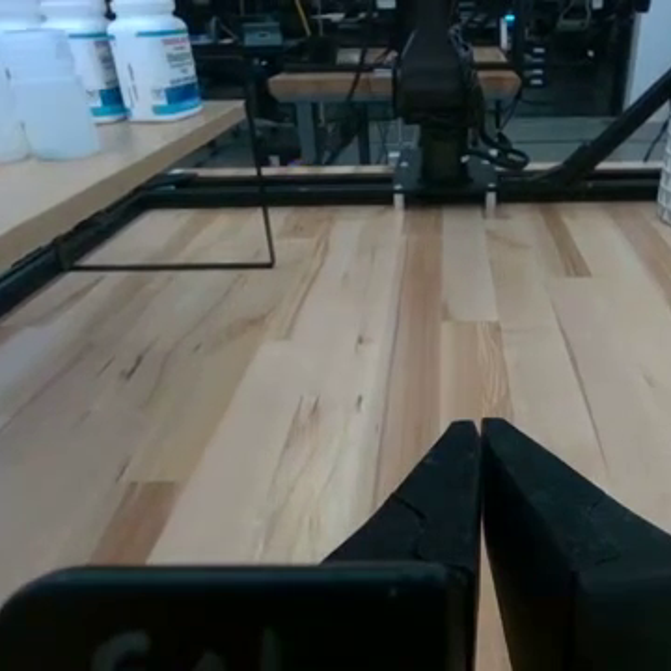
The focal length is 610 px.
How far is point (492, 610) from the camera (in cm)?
24.7
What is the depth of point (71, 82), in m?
0.316
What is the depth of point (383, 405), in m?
0.371
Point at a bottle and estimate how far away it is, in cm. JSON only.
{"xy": [150, 38], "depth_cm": 38.4}
